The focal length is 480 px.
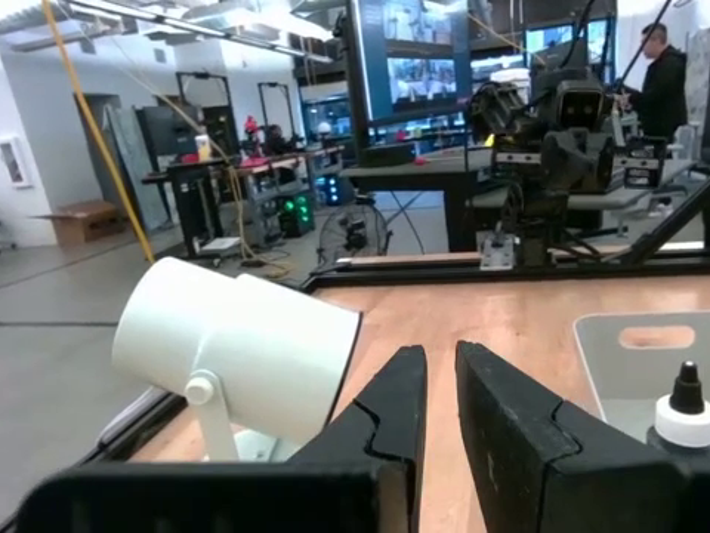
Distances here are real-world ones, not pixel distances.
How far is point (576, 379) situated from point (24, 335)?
3522 mm

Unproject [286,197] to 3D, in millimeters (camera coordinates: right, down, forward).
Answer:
(-627, -635, 4501)

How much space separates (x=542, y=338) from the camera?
543 mm

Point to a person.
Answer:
[661, 82]

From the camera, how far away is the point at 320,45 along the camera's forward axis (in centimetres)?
497.6

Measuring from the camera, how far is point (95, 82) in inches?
185.48

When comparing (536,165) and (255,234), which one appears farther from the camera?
(255,234)

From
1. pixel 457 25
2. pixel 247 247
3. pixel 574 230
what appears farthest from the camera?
pixel 247 247

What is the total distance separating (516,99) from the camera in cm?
72.8

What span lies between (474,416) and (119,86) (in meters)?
5.507

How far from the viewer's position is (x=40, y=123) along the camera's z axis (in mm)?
5021

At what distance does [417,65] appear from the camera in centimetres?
141.2

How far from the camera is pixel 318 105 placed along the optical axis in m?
4.919

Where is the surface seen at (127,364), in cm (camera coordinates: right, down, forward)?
(-14.7, 6.4, 32.1)

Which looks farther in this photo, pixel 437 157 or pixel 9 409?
pixel 9 409

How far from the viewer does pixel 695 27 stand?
11.762 feet

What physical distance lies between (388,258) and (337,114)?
4.292 metres

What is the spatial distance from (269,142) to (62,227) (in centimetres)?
237.8
